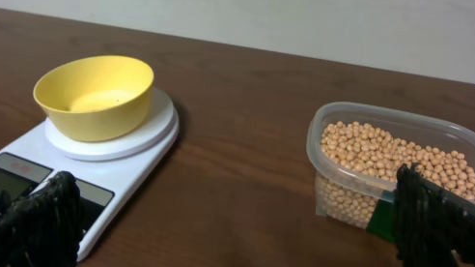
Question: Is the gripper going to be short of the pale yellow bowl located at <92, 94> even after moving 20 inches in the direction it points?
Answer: No.

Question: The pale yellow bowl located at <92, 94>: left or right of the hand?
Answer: The answer is left.

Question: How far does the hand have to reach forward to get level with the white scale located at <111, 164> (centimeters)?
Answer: The white scale located at <111, 164> is 17.8 centimeters ahead.

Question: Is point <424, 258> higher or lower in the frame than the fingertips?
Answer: In the frame, point <424, 258> appears lower than the fingertips.

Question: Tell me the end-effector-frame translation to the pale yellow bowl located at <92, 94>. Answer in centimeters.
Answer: In the gripper's frame, the offset from the fingertips to the pale yellow bowl located at <92, 94> is 16.7 centimeters left, 8.5 centimeters down and 26.3 centimeters forward.

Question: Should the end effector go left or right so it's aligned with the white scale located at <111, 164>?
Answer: Hmm, left.

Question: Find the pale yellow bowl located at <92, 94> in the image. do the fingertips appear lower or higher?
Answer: In the image, the fingertips appear lower than the pale yellow bowl located at <92, 94>.

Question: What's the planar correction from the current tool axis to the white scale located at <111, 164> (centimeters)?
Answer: The in-plane displacement from the gripper axis to the white scale located at <111, 164> amounts to 12.0 centimeters left and 12.2 centimeters down.

